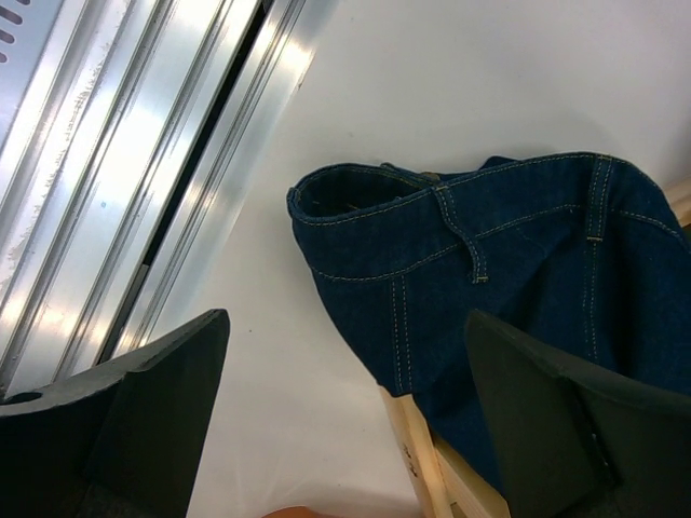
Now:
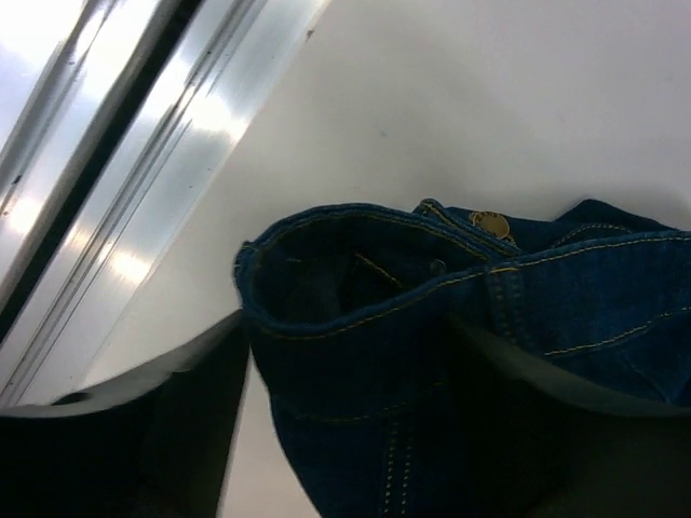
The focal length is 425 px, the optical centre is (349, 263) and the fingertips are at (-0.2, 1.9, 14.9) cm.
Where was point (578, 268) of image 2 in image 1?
[480, 185]
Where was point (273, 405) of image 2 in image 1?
[314, 272]
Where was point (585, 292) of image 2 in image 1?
[488, 199]
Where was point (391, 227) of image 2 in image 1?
[364, 176]
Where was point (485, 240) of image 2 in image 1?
[421, 178]
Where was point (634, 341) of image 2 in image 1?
[524, 224]
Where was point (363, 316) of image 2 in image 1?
[358, 214]
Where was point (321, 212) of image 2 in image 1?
[325, 169]
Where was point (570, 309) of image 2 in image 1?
[482, 208]
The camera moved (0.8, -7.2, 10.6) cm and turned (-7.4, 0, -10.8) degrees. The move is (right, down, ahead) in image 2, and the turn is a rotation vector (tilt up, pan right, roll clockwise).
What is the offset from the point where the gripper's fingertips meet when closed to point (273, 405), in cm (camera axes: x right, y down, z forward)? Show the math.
Match in image 1: (314, 272)
Lens distortion: small
With the camera's turn undone = (314, 272) rotated by (7.4, 0, 10.8) degrees = (318, 210)
Parallax in y = 210 - 405 = -195 px
Pixels from centre = 210 - 263 = -53 px
Depth = (focal length * move down - pixels from centre * move ahead) / parallax = (425 * (-7.2) - (-53) * 10.6) / (-195) = (-3060 - (-561.8)) / (-195) = -2498.2 / (-195) = 12.8 cm
Right of the camera = (x - centre x) * depth / focal length = (273 - 349) * 12.8 / 425 = -2.3 cm
Down from the camera = (y - centre y) * depth / focal length = (405 - 263) * 12.8 / 425 = 4.3 cm
From the fingertips = (right, down, depth) - fingertips = (-2.3, 4.3, 12.8) - (-0.2, 1.9, 14.9) = (-2.1, 2.4, -2.1) cm
Would the fingertips close on that exact spot? maybe
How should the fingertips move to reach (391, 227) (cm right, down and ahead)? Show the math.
Match in image 1: (364, 176)
Lens distortion: small
With the camera's turn undone = (364, 176) rotated by (7.4, 0, 10.8) degrees = (386, 122)
Parallax in y = 122 - 227 = -105 px
Pixels from centre = 122 - 263 = -141 px
Depth = (focal length * move down - pixels from centre * move ahead) / parallax = (425 * (-7.2) - (-141) * 10.6) / (-105) = (-3060 - (-1494.6)) / (-105) = -1565.4 / (-105) = 14.9 cm
Right of the camera = (x - centre x) * depth / focal length = (391 - 349) * 14.9 / 425 = 1.5 cm
Down from the camera = (y - centre y) * depth / focal length = (227 - 263) * 14.9 / 425 = -1.3 cm
From the fingertips = (right, down, depth) - fingertips = (1.5, -1.3, 14.9) - (-0.2, 1.9, 14.9) = (1.7, -3.2, 0.0) cm
Would the fingertips close on that exact spot? no
